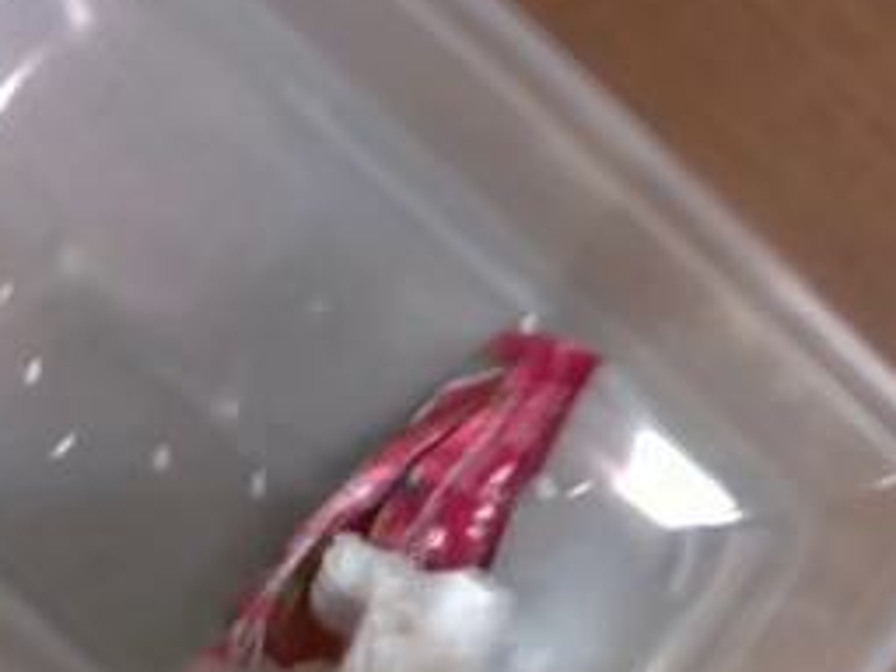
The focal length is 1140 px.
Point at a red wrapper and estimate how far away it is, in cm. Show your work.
Position in the image: (428, 498)
Opposite edges: (364, 465), (467, 569)
Apparent size = √((467 - 364)² + (569 - 465)²) = 146 px
True size ≈ 4.0 cm
Distance = focal length × true size / apparent size = 1140 × 4.0 / 146 = 31.2 cm
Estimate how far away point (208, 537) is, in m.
0.328
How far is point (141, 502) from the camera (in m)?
0.326
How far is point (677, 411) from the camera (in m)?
0.354
